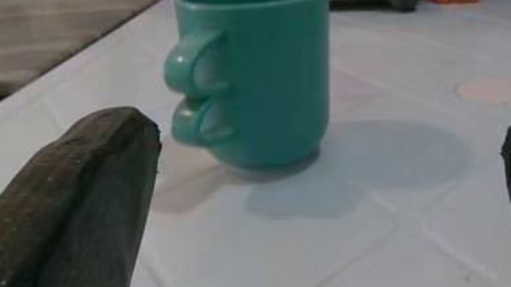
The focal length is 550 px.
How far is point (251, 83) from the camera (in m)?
0.26
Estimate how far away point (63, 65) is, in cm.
50.1
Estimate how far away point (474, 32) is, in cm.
53.2
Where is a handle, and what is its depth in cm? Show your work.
Pixel: (188, 121)
Edges: (201, 147), (204, 100)
Size in pixels = sqrt((204 - 201)^2 + (147 - 100)^2) = 47 px
True size ≈ 2.2 cm
Depth = focal length * true size / size in pixels = 550 * 2.2 / 47 = 25.7 cm
